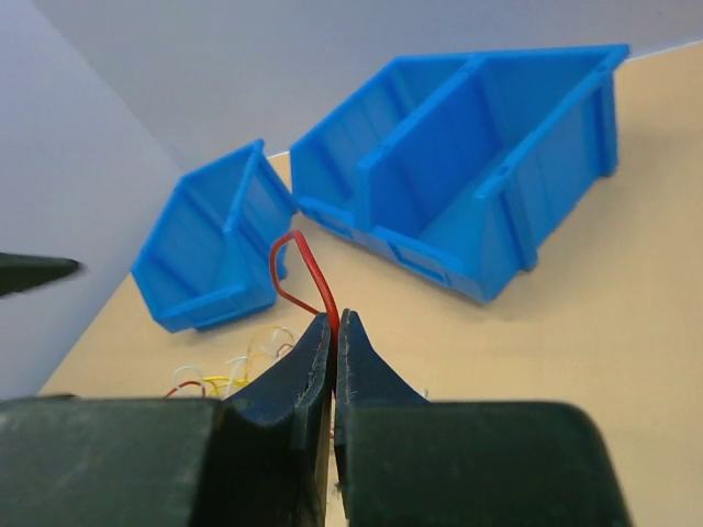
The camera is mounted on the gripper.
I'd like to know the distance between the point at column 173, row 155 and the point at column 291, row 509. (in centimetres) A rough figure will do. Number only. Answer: 100
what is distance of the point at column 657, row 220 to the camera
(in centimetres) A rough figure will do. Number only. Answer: 37
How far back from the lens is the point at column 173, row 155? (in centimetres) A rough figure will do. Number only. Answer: 94
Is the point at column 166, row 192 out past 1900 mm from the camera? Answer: no
